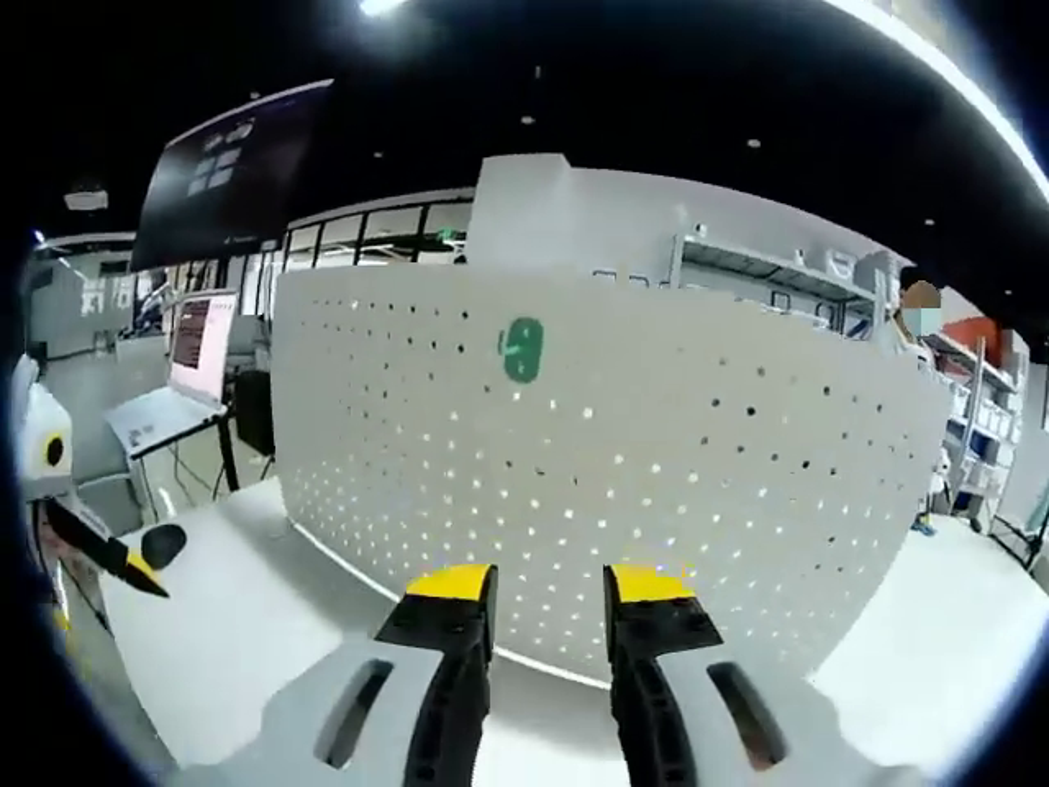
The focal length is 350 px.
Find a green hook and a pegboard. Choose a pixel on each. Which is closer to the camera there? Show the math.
Green hook: pixel (522, 350), depth ≈ 23.3 cm
Pegboard: pixel (689, 459), depth ≈ 20.8 cm
Comparison: 20.8 < 23.3
Closer: pegboard
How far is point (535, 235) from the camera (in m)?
2.522
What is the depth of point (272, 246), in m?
0.382
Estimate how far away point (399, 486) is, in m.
0.295
